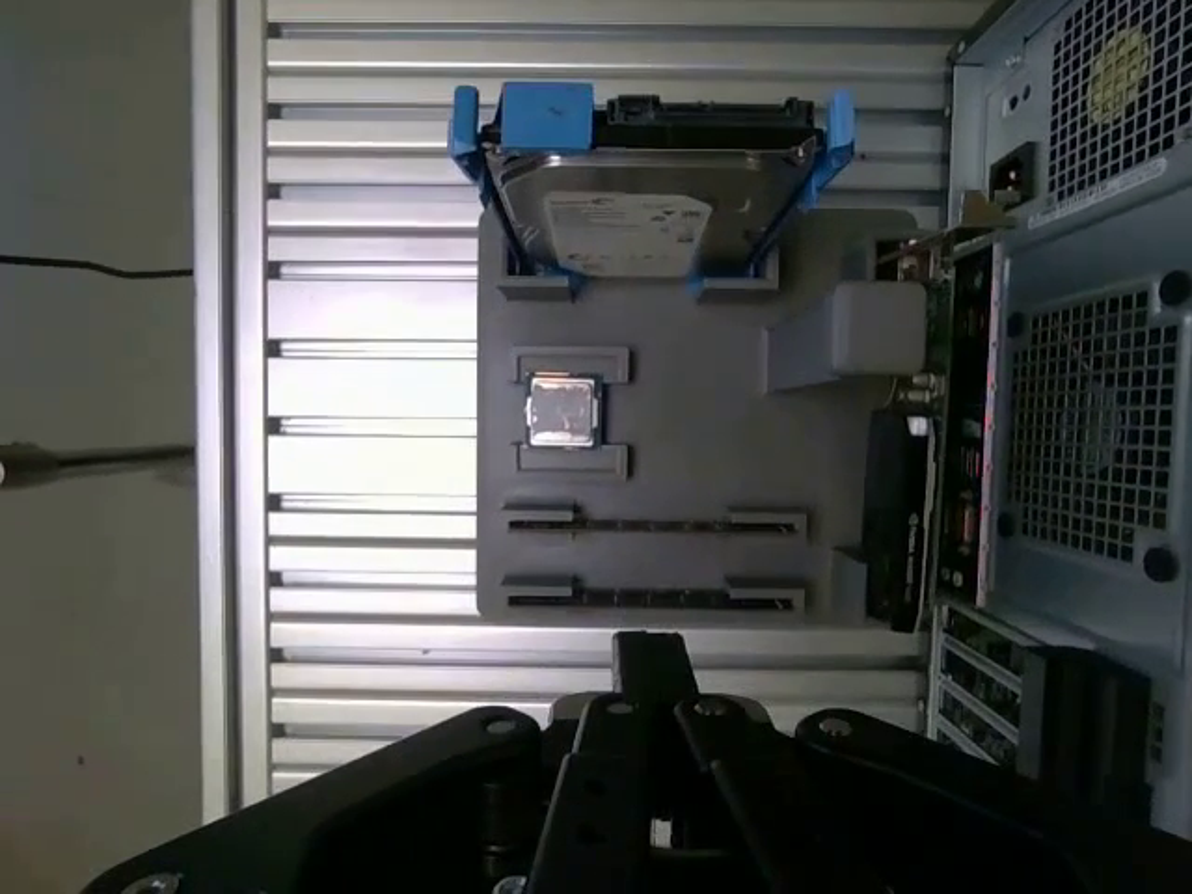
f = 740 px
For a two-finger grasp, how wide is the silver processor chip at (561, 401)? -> about 0.035 m
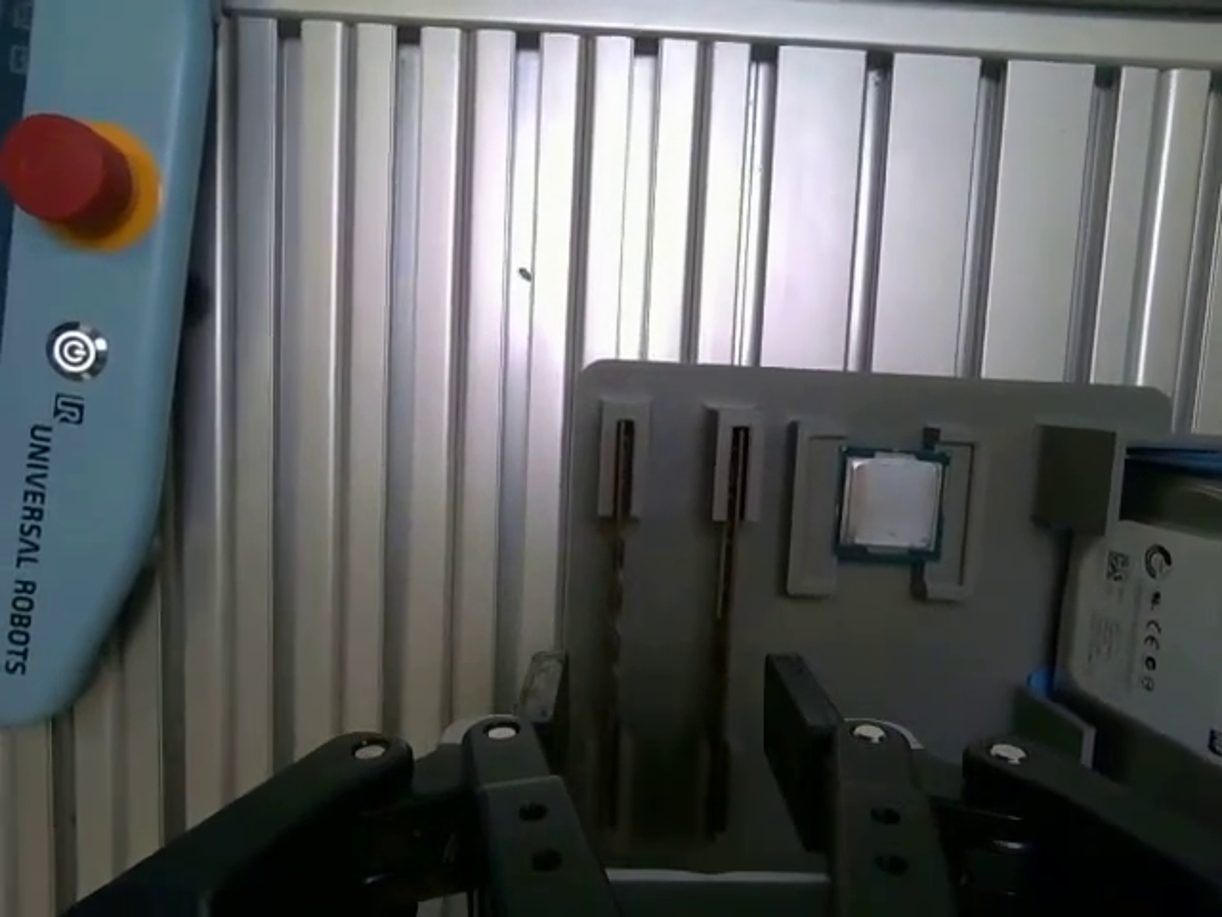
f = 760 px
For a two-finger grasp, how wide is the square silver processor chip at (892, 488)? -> about 0.033 m
